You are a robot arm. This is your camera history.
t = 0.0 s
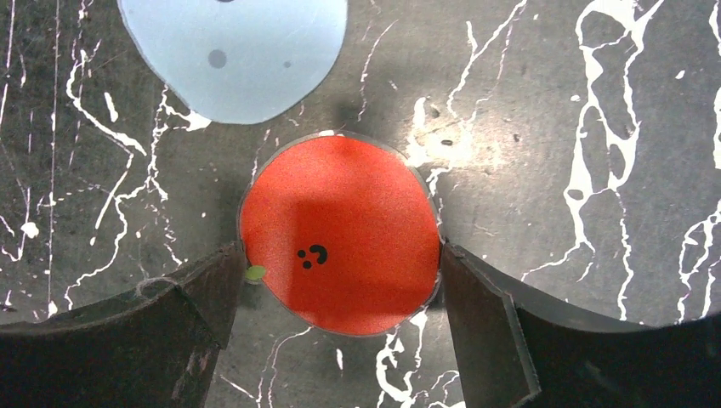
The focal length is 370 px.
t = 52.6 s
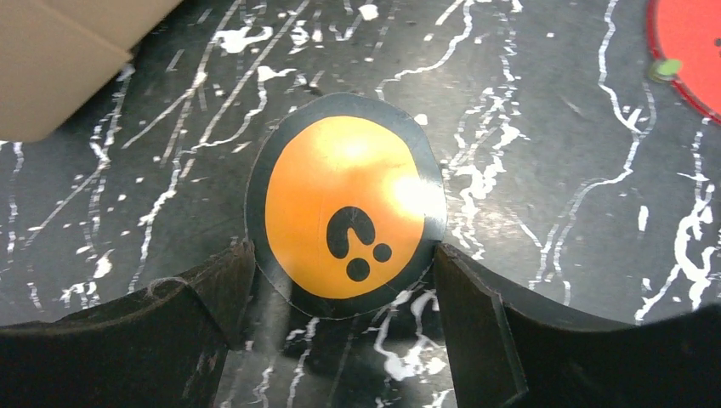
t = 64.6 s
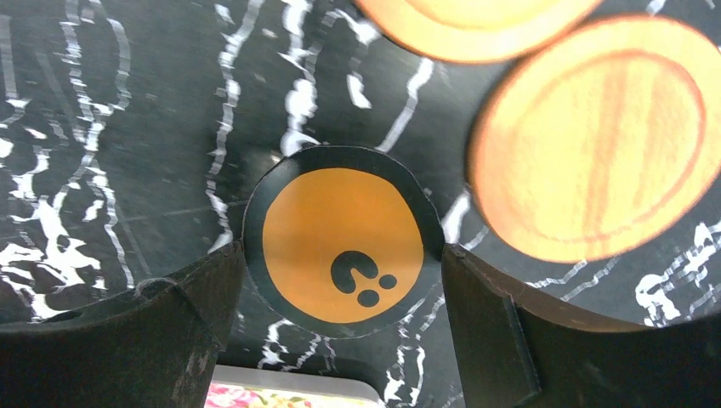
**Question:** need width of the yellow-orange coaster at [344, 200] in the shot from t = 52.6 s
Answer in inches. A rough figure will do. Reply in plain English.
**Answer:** About 3 in.

